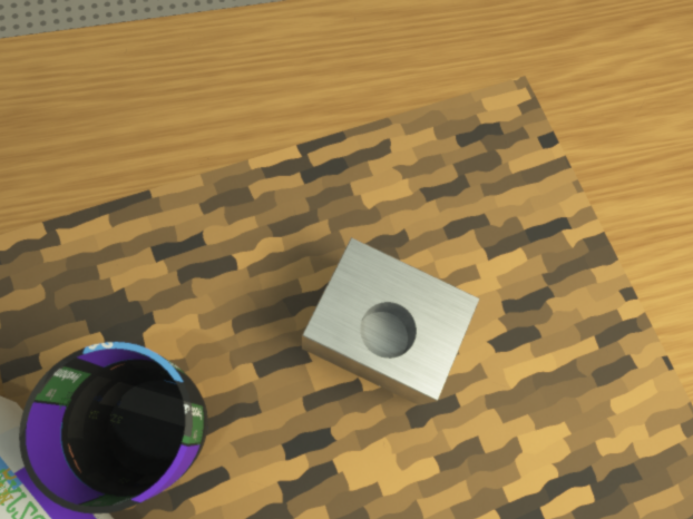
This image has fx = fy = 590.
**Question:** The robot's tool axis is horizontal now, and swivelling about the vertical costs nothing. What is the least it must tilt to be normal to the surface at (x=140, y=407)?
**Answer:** 90°

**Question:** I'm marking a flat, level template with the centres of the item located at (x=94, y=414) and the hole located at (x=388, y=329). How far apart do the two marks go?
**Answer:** 13.7 cm

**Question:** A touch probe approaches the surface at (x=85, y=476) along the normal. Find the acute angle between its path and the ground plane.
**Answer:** 4°

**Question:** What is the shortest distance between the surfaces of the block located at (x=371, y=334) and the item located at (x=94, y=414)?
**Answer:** 5.9 cm

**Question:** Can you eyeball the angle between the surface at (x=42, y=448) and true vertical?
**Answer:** 1°

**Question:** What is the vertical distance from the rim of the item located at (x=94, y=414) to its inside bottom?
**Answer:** 8.6 cm

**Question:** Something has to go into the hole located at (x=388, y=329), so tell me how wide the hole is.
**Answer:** 3.0 cm

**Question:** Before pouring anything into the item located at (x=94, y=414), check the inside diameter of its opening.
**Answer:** 6.5 cm

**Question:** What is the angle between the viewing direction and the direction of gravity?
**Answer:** 17°

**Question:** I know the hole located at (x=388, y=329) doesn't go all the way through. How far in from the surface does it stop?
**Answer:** 2.7 cm

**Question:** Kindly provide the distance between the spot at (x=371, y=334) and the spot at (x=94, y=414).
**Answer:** 15.6 cm

